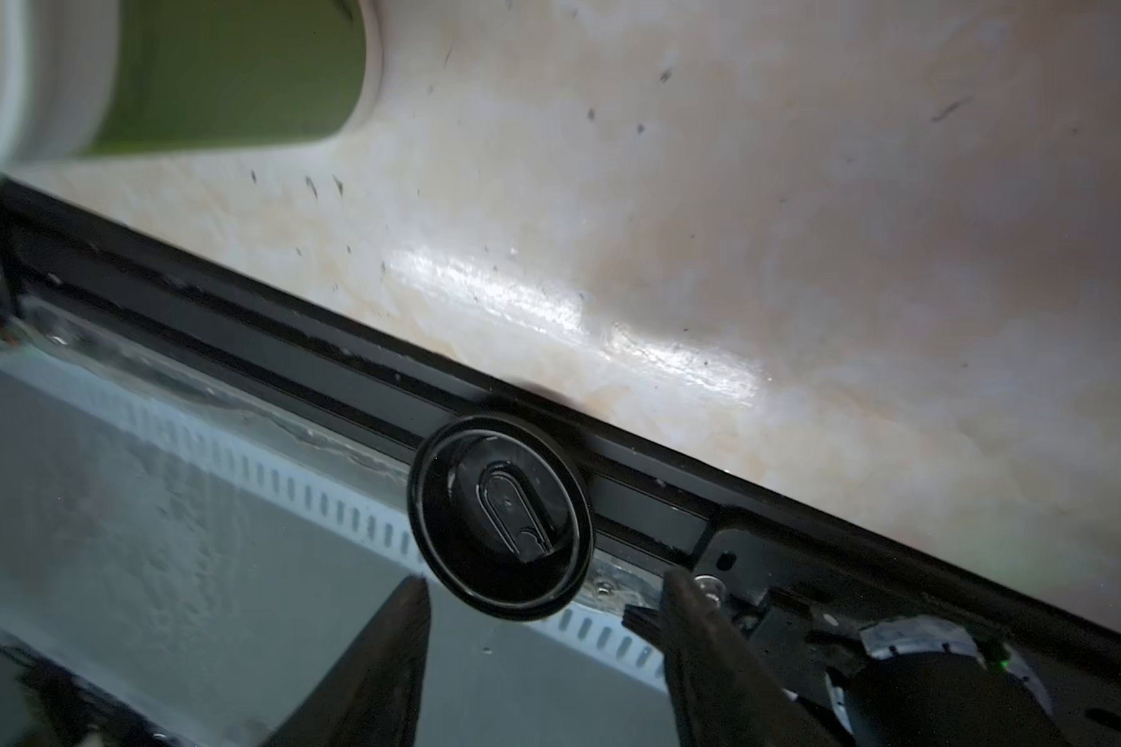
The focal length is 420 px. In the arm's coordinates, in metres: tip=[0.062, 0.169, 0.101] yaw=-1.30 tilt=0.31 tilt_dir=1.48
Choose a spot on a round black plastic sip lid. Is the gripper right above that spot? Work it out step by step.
Round black plastic sip lid: at (495, 491)
Where the gripper would land: (603, 399)
Gap right in the image ≈ -0.047 m
Gap up in the image ≈ -0.046 m
Image right, in the arm's axes = (cos(yaw), sin(yaw)) = (cos(-1.30), sin(-1.30)) = (0.267, -0.964)
Image up, in the arm's axes = (-sin(yaw), cos(yaw)) = (0.964, 0.267)
Move = gap right × image right + gap up × image up = -0.047 × (0.267, -0.964) + (-0.046) × (0.964, 0.267) = (-0.057, 0.033) m
Target = tip + move = (0.062, 0.169) + (-0.057, 0.033) = (0.005, 0.202) m
Length of the move = √((-0.057)² + 0.033²) = 0.066 m
Lined up (within 0.02 m)? 0.066 ≥ 0.02, so no
